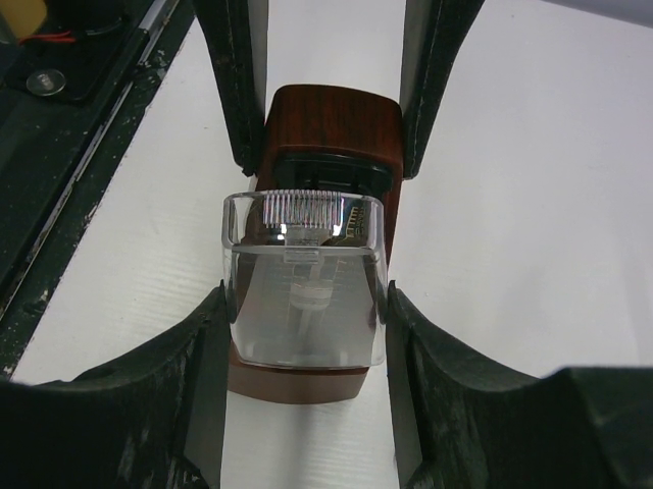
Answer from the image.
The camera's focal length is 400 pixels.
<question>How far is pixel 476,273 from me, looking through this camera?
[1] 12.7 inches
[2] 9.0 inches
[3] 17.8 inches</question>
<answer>1</answer>
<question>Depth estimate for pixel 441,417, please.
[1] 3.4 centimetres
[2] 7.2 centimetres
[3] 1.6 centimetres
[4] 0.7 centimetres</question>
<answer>2</answer>
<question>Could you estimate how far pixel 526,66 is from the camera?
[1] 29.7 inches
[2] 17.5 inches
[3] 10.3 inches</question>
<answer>2</answer>
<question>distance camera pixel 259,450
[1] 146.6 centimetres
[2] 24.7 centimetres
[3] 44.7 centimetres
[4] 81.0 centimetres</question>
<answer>2</answer>
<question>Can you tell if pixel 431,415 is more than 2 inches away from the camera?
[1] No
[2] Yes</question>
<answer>2</answer>
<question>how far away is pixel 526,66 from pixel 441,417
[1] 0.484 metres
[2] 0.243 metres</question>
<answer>1</answer>
